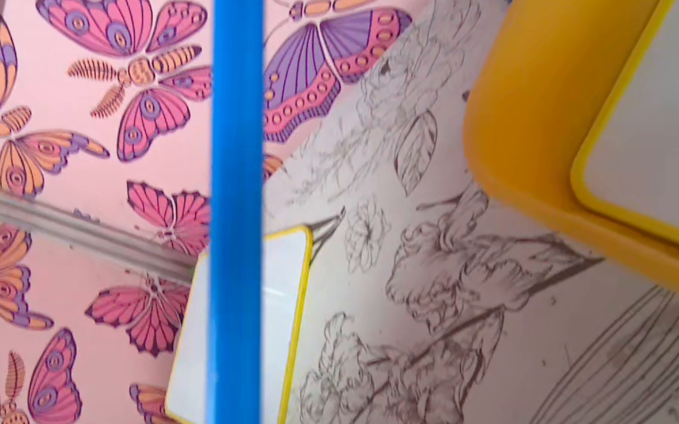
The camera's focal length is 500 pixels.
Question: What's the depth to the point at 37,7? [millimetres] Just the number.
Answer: 446

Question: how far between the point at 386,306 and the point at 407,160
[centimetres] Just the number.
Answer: 11.3

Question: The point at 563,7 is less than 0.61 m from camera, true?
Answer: Yes

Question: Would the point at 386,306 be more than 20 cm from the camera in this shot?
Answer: Yes

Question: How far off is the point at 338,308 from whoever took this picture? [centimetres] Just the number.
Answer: 44.5

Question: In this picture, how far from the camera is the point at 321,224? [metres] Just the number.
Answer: 0.507

